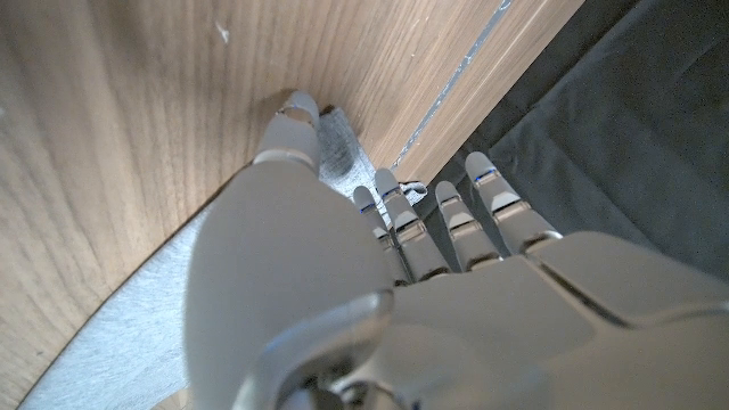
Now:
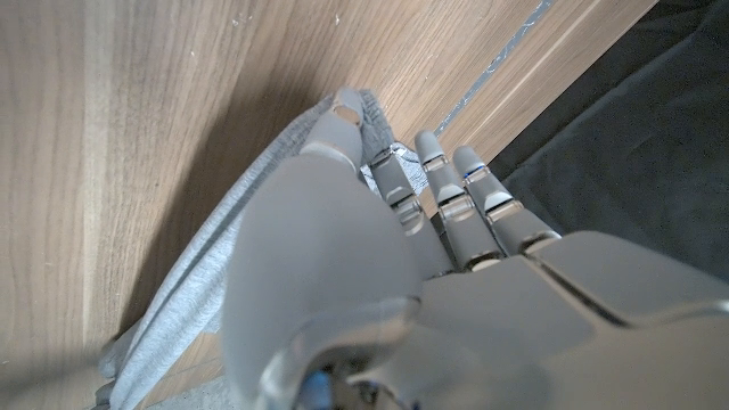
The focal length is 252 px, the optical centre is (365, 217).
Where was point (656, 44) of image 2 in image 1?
out of view
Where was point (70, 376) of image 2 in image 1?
out of view
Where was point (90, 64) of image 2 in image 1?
out of view
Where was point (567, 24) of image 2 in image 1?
out of view
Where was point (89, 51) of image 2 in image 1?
out of view
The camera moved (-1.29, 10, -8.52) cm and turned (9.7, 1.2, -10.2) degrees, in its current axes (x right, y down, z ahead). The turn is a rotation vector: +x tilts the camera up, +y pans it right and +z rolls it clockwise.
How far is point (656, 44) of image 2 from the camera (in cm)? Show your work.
Same point in image 1: out of view, so can't triangulate
Depth ≈ 39.5 cm
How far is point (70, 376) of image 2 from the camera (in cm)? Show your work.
Same point in image 1: out of view, so can't triangulate
Depth ≈ 38.0 cm
